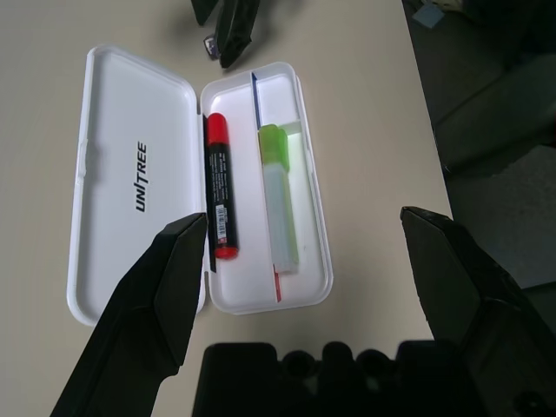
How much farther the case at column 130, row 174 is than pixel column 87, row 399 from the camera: 176 millimetres.
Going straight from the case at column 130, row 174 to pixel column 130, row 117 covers 45 millimetres.
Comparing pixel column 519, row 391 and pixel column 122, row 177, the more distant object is pixel column 122, row 177.
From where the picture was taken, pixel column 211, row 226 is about 258 millimetres away.
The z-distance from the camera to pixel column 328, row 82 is 285 millimetres.
